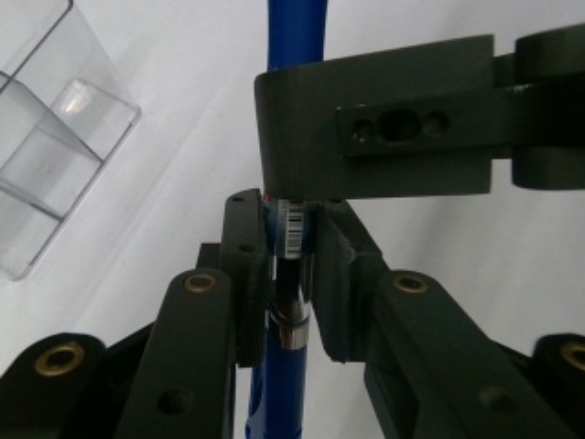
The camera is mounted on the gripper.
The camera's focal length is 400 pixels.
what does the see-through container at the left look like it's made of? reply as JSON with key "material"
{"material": "clear plastic"}
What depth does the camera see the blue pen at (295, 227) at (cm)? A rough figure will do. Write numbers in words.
Ten centimetres.
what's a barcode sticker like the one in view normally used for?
Scanning to identify a product
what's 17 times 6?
102
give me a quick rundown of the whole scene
Dark gripper fingers close in on a slim blue object with a shiny silver band and a barcode label. Another dark mechanical part reaches in from the right, across the blue object. The background is a plain white surface with a clear divided container at the upper left.
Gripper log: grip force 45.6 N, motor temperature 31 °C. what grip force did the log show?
The logged grip force was 45.6 N.
